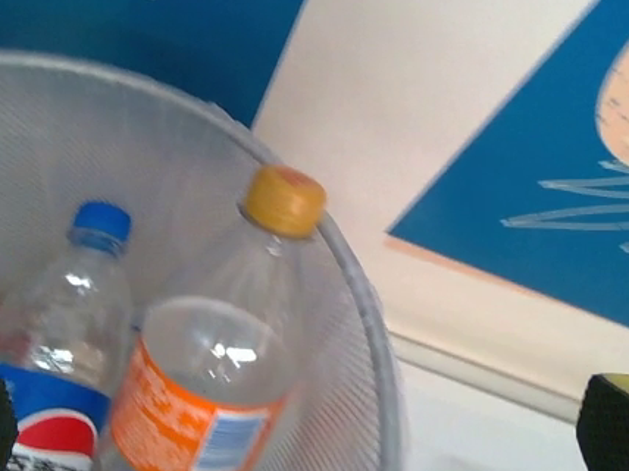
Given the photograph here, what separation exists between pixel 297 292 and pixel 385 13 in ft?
0.50

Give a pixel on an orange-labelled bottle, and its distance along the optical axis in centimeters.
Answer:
[197, 389], 22.7 centimeters

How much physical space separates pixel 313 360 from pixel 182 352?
0.175 feet

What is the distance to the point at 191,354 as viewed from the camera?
0.23 metres

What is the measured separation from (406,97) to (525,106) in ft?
0.21

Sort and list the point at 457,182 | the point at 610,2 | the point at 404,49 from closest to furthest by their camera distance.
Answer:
the point at 610,2 < the point at 404,49 < the point at 457,182

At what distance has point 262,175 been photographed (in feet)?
0.73

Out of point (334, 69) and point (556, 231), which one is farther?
point (556, 231)

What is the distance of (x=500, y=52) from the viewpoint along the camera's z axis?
0.30m

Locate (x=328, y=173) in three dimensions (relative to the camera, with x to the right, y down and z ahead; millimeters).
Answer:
(9, -43, 403)

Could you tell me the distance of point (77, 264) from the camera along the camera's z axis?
11.54 inches

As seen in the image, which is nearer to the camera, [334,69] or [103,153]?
[103,153]

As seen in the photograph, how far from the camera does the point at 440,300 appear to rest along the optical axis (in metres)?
0.51

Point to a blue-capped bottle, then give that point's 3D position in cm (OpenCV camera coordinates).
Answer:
(55, 352), at (-11.8, 5.3, 26.1)

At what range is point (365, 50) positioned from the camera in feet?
1.02

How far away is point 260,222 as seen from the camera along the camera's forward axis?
22.0 cm

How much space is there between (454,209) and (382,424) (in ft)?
0.75

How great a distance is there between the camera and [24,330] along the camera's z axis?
26.5 cm

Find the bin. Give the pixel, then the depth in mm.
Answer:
[329,242], 238 mm

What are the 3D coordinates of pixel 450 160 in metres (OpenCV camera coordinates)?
(0.086, -0.048, 0.368)
